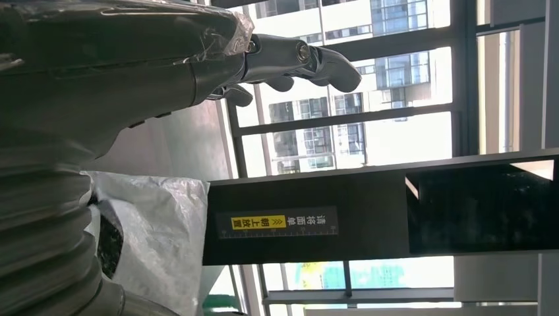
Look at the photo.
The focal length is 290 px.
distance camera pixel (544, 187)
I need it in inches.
14.5 inches
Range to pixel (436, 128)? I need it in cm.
231.6 centimeters
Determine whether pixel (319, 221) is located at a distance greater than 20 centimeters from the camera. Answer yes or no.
Yes
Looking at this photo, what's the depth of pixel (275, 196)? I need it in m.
0.436 meters
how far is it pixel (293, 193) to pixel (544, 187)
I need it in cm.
33.5 centimeters
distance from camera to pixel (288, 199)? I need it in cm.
43.4 centimeters
